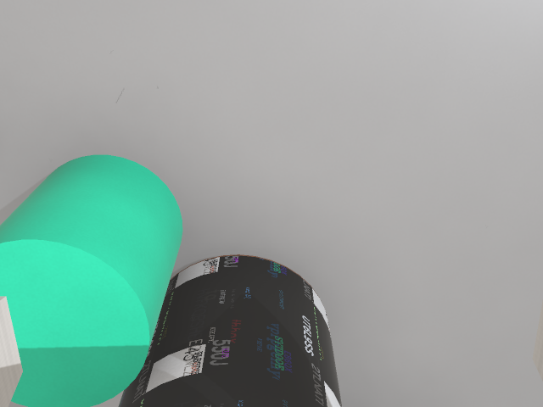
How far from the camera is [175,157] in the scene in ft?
0.71

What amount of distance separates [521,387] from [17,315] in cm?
21.0

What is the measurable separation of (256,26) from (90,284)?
0.329 feet

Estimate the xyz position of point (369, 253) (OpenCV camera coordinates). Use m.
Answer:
(0.039, 0.020, 0.233)

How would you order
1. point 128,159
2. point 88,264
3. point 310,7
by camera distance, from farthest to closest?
point 128,159 > point 310,7 > point 88,264

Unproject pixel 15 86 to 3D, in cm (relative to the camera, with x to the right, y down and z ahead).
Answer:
(-8.9, -4.0, 20.7)

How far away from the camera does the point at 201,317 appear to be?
0.19m

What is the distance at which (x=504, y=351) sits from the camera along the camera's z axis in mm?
252

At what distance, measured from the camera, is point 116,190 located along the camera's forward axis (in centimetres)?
19.2

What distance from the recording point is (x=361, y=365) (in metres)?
0.26

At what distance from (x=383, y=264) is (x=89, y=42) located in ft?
0.45

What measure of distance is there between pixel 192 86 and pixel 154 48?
18 millimetres

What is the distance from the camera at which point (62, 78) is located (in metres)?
0.21

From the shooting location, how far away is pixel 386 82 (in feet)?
0.68

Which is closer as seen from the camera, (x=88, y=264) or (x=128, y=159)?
(x=88, y=264)

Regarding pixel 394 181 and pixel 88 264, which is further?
pixel 394 181

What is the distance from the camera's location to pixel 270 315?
0.639 ft
